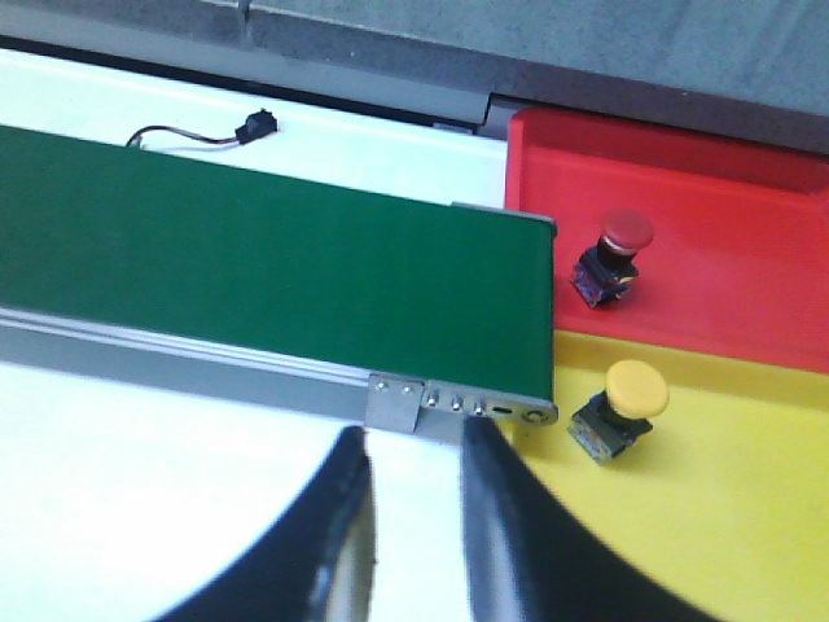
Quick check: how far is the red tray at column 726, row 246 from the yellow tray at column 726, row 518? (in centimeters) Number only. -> 24.9
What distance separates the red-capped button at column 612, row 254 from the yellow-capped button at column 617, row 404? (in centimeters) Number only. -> 13.2
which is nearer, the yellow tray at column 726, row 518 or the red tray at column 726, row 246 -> yellow tray
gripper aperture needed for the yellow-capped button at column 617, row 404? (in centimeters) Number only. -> 3.7
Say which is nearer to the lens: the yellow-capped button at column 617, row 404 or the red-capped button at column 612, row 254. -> yellow-capped button
